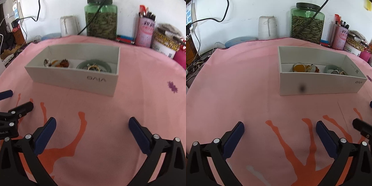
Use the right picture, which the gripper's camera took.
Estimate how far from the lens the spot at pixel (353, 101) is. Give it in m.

0.133 m

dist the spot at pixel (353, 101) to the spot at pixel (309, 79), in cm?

11.6 cm

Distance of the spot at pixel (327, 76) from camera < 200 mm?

yes

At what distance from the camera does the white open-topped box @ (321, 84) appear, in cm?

12.5 cm

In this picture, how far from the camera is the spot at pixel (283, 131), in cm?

10.8 cm

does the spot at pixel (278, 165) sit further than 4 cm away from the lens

yes

